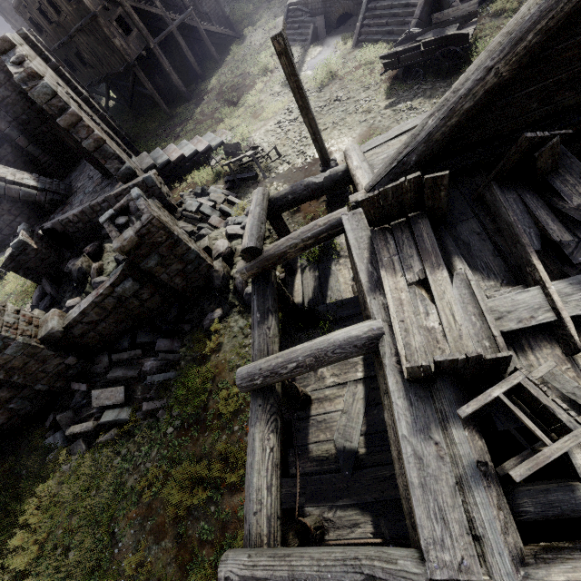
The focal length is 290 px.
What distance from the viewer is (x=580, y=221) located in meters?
3.14

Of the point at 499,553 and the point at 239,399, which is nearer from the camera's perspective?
the point at 499,553

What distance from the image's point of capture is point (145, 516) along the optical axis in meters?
6.44

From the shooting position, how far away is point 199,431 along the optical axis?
714 centimetres

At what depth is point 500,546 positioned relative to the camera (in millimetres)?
2170

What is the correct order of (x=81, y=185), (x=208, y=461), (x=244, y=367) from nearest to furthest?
(x=244, y=367) < (x=208, y=461) < (x=81, y=185)

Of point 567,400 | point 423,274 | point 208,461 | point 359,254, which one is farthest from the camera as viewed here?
point 208,461

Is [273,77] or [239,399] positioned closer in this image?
[239,399]

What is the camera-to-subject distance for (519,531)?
4.53 m

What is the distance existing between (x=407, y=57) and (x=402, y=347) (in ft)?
43.1

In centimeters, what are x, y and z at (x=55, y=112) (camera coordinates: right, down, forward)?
(-855, -650, 1059)

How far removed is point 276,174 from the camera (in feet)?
41.1

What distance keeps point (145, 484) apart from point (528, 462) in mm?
7706

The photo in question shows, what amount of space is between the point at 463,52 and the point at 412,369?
45.5 feet

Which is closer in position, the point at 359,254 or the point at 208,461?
the point at 359,254

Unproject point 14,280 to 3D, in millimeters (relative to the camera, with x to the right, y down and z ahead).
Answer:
(-12796, -443, 13492)

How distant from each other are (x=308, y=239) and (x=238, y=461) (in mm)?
5097

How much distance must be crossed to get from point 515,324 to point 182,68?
31455 mm

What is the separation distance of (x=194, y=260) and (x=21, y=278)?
11.1 meters

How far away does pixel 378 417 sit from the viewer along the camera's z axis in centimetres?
579

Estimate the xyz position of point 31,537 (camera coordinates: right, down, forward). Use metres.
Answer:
(-6.00, 5.73, 6.73)

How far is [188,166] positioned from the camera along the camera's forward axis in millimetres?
16016

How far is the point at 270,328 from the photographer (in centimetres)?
531
